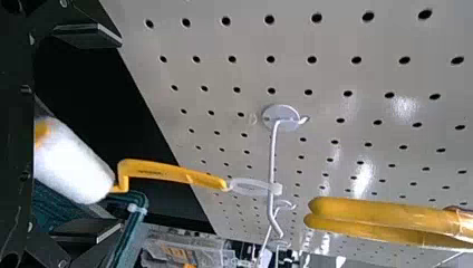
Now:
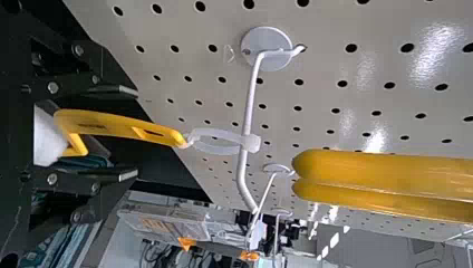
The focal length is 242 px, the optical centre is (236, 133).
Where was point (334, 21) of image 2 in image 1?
[328, 105]
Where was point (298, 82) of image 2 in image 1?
[302, 139]
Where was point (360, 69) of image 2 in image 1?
[347, 134]
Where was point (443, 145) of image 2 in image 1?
[410, 187]
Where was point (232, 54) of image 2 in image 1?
[255, 119]
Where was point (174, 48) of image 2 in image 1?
[210, 112]
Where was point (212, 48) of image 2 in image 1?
[240, 114]
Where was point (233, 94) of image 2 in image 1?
[251, 145]
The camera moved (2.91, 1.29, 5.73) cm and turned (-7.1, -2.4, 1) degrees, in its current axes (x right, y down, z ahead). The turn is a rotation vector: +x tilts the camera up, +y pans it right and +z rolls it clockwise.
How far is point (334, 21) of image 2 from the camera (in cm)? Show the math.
Same point in image 1: (328, 105)
Lens distortion: small
Without the rotation = (328, 105) rotated by (7.1, 2.4, -1) degrees = (341, 71)
Parallax in y = 71 - 21 = 50 px
Pixels from centre = 71 - 133 = -62 px
Depth = (focal length · move down - pixels from centre · move ahead) / parallax = (242 · 1.29 - (-62) · 5.73) / 50 = (312.18 - (-355.26)) / 50 = 667.44 / 50 = 13.3 cm
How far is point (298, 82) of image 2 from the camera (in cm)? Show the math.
Same point in image 1: (302, 139)
Lens distortion: small
Without the rotation = (302, 139) rotated by (7.1, 2.4, -1) degrees = (313, 108)
Parallax in y = 108 - 82 = 26 px
Pixels from centre = 108 - 133 = -25 px
Depth = (focal length · move down - pixels from centre · move ahead) / parallax = (242 · 1.29 - (-25) · 5.73) / 26 = (312.18 - (-143.25)) / 26 = 455.43 / 26 = 17.5 cm
